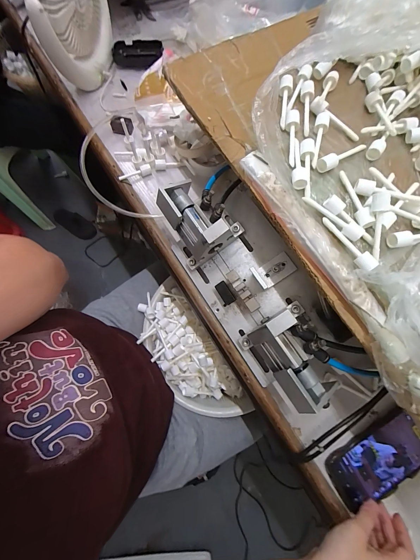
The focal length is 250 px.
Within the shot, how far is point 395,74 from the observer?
375mm

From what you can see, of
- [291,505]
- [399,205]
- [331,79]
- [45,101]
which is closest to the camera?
[399,205]

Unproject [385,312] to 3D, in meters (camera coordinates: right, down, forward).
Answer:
(0.195, 0.036, 0.272)

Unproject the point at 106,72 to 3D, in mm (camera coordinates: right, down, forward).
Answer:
(-226, -454, 537)

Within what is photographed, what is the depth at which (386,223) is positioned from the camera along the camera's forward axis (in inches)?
11.80

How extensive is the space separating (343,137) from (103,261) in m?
1.105

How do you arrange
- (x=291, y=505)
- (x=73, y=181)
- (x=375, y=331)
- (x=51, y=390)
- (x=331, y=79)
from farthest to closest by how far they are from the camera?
(x=73, y=181) > (x=291, y=505) > (x=331, y=79) > (x=375, y=331) > (x=51, y=390)

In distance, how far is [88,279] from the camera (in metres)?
0.878

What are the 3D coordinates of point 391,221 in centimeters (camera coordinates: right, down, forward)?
(22.4, -7.3, 30.3)

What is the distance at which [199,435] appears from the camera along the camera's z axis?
50.0 centimetres

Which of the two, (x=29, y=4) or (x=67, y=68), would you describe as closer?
(x=29, y=4)

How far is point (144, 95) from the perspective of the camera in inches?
19.72

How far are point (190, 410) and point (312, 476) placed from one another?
25.8 centimetres

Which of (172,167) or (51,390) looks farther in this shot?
(172,167)

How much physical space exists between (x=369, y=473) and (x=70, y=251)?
4.288ft

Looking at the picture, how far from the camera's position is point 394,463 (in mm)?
371

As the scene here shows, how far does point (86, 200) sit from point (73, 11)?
36.01 inches

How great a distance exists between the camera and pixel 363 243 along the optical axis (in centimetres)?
31.2

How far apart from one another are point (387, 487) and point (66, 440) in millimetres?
445

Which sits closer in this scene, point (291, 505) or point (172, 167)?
point (172, 167)

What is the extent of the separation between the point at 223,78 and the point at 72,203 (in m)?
1.188

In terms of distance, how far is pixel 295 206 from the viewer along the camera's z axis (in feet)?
0.987

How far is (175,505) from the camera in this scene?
3.200 feet
